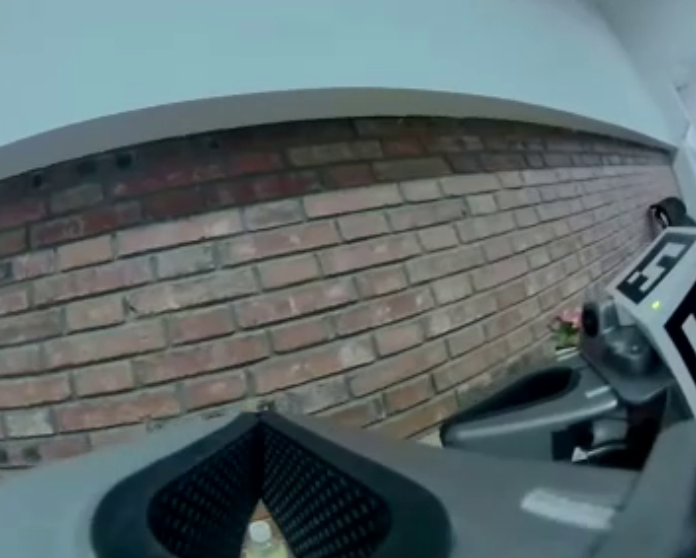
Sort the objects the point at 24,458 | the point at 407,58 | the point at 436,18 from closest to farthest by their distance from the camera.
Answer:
the point at 24,458 → the point at 407,58 → the point at 436,18

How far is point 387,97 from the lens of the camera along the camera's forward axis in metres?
0.564

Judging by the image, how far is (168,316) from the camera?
0.433 metres

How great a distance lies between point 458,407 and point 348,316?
0.333 meters

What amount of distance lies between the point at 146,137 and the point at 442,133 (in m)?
0.712

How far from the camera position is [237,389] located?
0.465 m

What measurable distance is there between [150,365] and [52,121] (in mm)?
437

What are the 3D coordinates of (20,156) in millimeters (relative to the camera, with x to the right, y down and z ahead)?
(-510, -208, 266)

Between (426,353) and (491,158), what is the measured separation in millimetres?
586

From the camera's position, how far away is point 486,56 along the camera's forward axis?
2.375 feet

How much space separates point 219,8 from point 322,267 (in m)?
0.550

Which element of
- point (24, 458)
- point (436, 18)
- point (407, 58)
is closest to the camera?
point (24, 458)

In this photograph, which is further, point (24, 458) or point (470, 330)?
point (470, 330)

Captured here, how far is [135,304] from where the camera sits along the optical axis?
41.0 cm

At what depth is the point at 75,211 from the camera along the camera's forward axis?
37.9 centimetres

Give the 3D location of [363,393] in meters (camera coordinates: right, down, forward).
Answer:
(0.036, 0.215, 0.562)

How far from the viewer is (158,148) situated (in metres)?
0.461

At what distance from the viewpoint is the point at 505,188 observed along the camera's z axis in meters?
0.837

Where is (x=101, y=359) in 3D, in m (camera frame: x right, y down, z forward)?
(-0.398, 0.144, 0.372)

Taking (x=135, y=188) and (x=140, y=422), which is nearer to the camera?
(x=140, y=422)

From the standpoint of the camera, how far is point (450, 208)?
0.726 meters

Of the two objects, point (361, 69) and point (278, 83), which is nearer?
point (278, 83)

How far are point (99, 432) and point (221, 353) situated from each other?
0.262 m
